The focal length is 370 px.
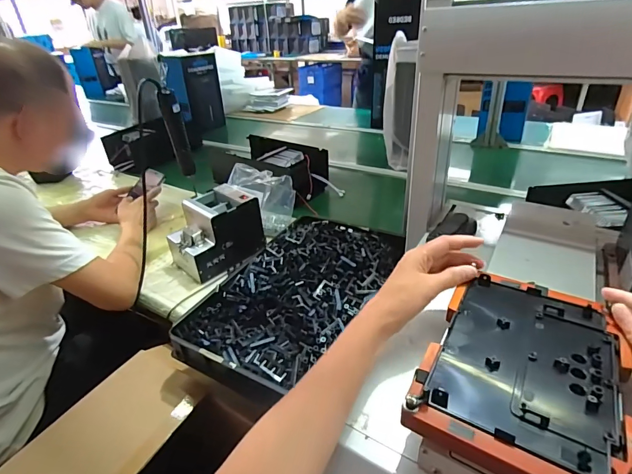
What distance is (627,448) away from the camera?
283 millimetres

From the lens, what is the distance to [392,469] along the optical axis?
13.20 inches

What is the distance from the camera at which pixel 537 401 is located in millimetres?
316

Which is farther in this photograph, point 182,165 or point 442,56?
point 182,165

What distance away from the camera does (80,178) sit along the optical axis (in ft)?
5.023

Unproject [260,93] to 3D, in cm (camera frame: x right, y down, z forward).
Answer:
(-35.7, -92.1, 234.2)

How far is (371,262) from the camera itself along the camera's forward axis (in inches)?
29.43

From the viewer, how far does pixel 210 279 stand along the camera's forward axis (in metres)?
0.835

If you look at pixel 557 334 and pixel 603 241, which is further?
pixel 603 241

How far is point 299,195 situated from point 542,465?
886 millimetres

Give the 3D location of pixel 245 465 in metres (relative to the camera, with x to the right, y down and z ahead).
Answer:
(-0.052, 0.167, 0.281)

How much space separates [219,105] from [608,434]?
2.086m

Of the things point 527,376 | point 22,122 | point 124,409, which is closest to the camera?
point 527,376

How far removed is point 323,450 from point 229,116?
6.850 ft

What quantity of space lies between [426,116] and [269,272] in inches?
15.78

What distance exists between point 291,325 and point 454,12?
532mm

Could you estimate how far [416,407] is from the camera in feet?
1.026

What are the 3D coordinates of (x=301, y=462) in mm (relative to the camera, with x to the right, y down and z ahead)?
(-11, 174, 298)

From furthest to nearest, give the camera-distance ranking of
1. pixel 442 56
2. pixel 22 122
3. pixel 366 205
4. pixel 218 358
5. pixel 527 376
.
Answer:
1. pixel 366 205
2. pixel 22 122
3. pixel 218 358
4. pixel 442 56
5. pixel 527 376

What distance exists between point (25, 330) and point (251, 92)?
6.157ft

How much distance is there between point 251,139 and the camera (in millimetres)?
1339

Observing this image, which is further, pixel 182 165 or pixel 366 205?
pixel 366 205

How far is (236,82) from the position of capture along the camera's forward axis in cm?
219.2
